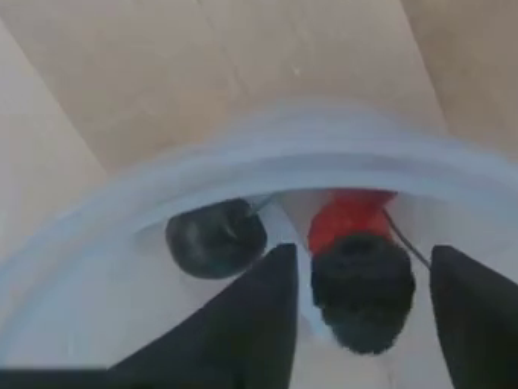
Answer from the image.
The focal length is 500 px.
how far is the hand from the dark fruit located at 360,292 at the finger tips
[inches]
0.2
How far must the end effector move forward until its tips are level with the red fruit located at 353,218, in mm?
22
